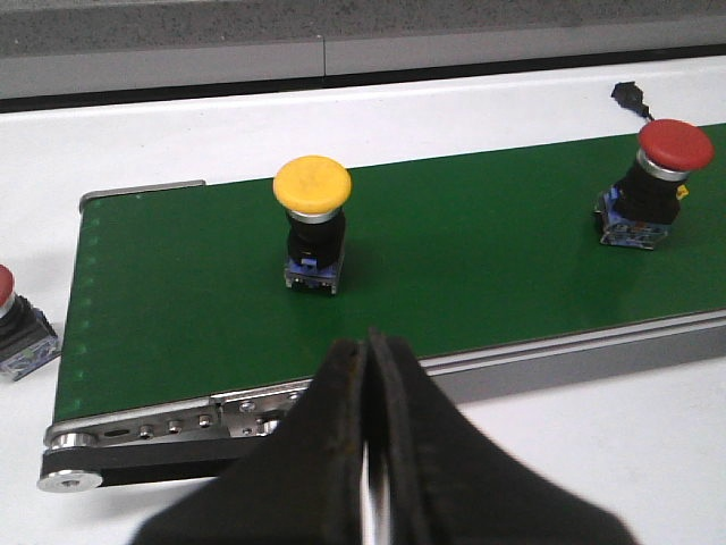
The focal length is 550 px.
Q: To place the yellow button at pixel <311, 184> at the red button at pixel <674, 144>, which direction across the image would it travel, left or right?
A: right
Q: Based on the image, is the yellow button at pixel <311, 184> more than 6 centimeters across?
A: no
